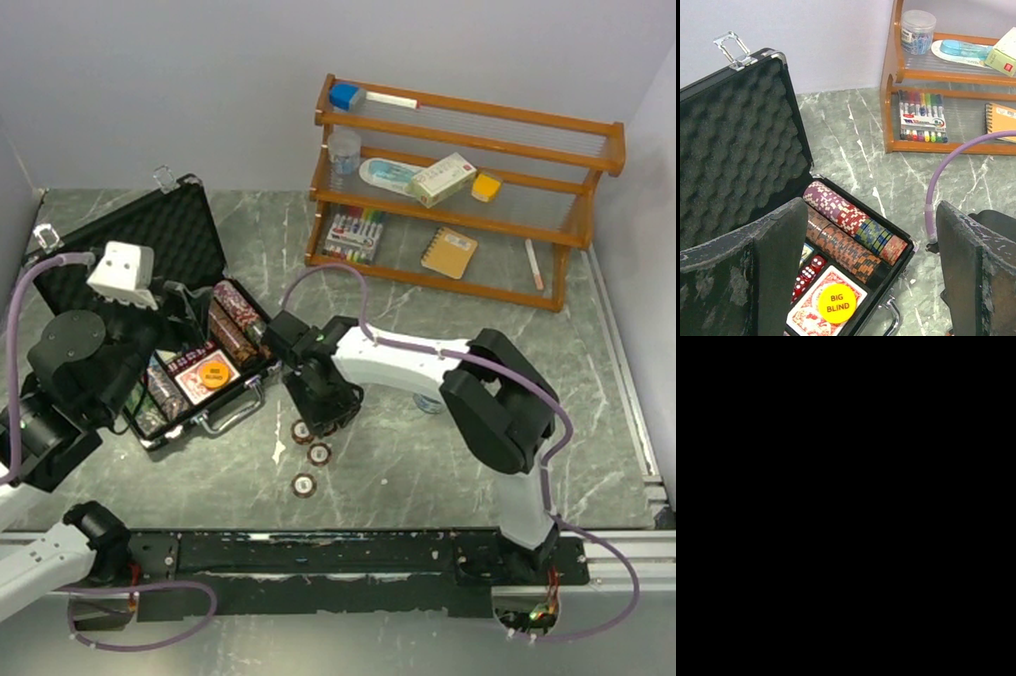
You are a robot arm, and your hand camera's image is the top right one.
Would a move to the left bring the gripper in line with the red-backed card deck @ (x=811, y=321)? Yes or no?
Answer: yes
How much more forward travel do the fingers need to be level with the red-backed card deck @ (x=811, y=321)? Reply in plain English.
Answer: For the fingertips to be even with the red-backed card deck @ (x=811, y=321), the arm must advance 0.009 meters.
